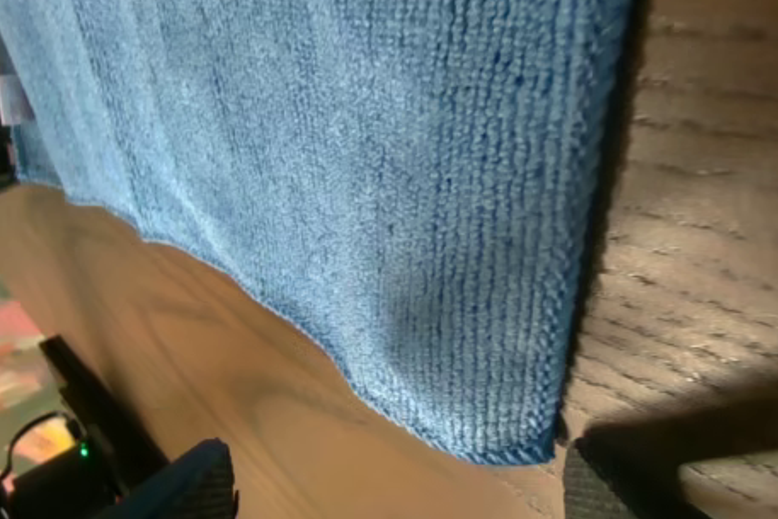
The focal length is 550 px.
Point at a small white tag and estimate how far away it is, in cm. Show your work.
Location: (14, 104)
Endpoints: (10, 75), (18, 124)
Apparent size = sqrt((18 - 10)^2 + (124 - 75)^2) = 50 px
Actual size ≈ 2.2 cm
Depth = focal length * actual size / apparent size = 550 * 2.2 / 50 = 24.2 cm
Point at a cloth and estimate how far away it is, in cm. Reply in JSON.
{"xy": [331, 128], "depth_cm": 10.3}
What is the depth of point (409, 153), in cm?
8.9
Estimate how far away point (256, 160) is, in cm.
12.9
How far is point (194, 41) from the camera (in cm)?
12.8
